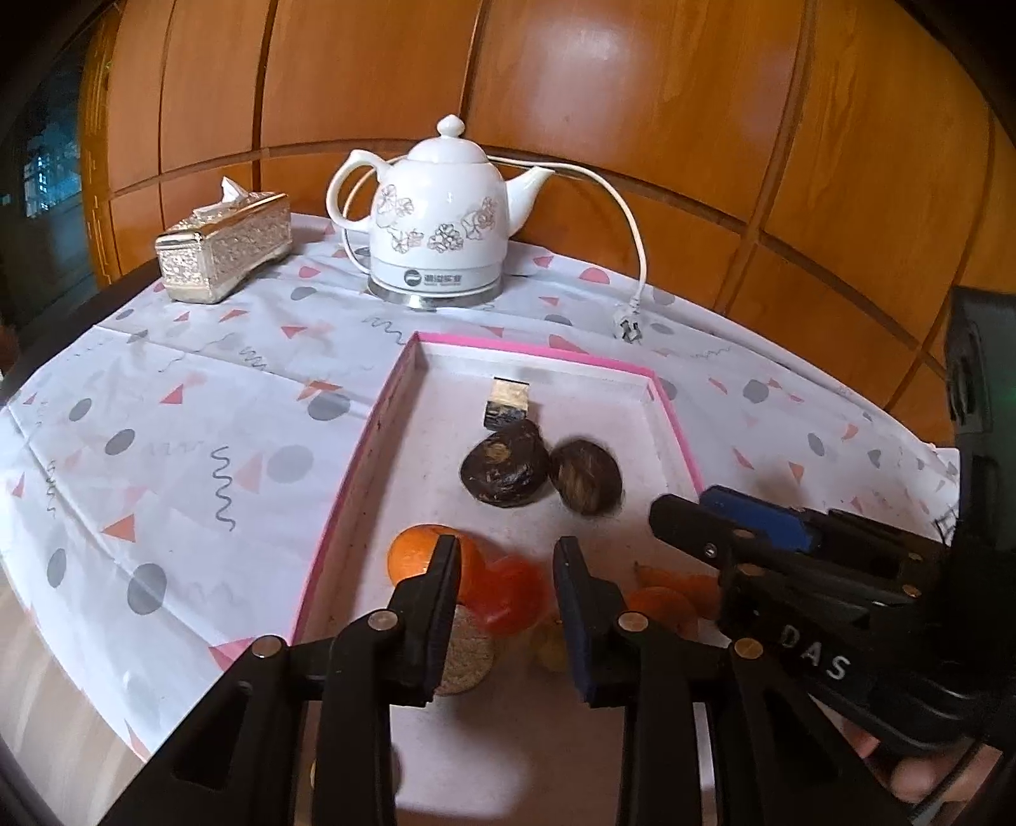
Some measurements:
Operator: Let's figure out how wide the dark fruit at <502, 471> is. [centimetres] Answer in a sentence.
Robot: To grasp the dark fruit at <502, 471>, the gripper must open about 4.5 cm.
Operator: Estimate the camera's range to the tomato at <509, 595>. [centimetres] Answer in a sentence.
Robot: The z-distance from the camera to the tomato at <509, 595> is 13.9 cm.
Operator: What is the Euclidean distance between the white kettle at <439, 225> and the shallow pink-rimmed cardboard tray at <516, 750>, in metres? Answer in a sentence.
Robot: The distance from the white kettle at <439, 225> to the shallow pink-rimmed cardboard tray at <516, 750> is 0.375 m.
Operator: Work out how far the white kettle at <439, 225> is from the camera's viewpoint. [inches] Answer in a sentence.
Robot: The white kettle at <439, 225> sits 12.1 in from the camera.
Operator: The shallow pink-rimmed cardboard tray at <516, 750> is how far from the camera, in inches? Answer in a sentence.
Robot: The shallow pink-rimmed cardboard tray at <516, 750> lies at roughly 4.7 in from the camera.
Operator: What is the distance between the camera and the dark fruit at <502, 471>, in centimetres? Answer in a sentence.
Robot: Relative to the camera, the dark fruit at <502, 471> sits at a depth of 19.2 cm.
